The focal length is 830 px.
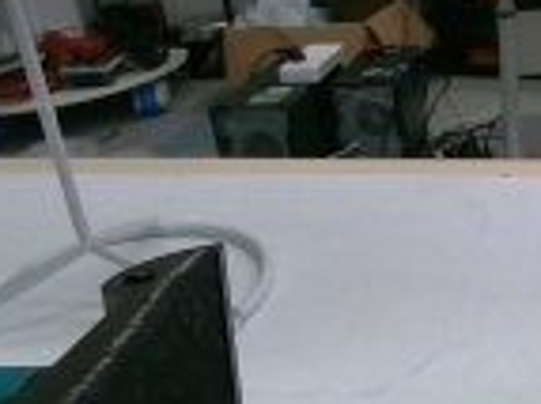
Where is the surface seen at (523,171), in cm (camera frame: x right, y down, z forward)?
(14.3, -1.8, 45.3)

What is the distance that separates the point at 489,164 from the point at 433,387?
218 millimetres

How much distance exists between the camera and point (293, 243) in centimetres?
41.5

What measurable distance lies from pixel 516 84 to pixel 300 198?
148.8cm

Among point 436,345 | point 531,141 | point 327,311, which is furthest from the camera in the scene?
point 531,141

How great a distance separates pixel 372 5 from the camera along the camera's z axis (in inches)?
114.87

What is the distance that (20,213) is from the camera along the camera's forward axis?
0.513 metres

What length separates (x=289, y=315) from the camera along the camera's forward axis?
35.1cm

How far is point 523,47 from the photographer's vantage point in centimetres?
186.7

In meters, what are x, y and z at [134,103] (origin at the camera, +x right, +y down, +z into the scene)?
(-0.454, -0.344, 3.148)

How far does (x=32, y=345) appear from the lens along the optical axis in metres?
0.366

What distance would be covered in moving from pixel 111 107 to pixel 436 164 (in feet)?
9.220

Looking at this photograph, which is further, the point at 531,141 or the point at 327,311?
the point at 531,141

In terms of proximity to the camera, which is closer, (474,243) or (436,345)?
(436,345)

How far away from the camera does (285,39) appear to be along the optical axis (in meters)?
2.708

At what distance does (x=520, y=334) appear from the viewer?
30.3 cm

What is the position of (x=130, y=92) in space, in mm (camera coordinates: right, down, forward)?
(-460, -378, 3108)

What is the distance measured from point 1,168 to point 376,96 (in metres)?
1.281

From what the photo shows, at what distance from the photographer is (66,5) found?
327.3cm

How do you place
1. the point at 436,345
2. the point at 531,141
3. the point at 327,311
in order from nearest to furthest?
1. the point at 436,345
2. the point at 327,311
3. the point at 531,141

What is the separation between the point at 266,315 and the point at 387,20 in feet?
8.091

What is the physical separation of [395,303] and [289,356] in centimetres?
5.3

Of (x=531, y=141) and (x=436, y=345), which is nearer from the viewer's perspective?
(x=436, y=345)
